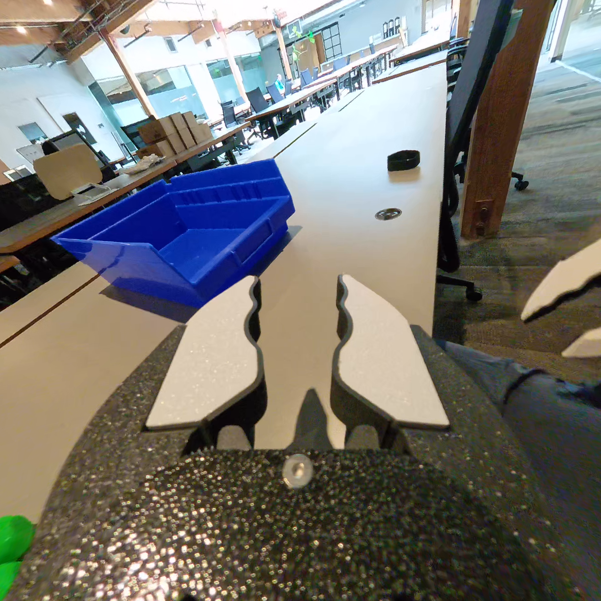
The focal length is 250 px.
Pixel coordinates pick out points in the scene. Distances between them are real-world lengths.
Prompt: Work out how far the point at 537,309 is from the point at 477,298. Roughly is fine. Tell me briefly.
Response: Roughly 110 centimeters in a straight line.

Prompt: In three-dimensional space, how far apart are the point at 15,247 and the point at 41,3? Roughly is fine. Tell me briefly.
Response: It comes to 671 centimeters.

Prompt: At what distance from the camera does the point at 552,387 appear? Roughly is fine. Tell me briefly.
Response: The depth is 23 centimeters.

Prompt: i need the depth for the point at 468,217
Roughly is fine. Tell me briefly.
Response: About 142 centimeters.

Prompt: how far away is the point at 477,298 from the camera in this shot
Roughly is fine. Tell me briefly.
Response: The camera is 113 centimeters from the point at 477,298.

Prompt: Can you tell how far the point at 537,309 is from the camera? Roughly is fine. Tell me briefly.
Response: Depth: 21 centimeters.

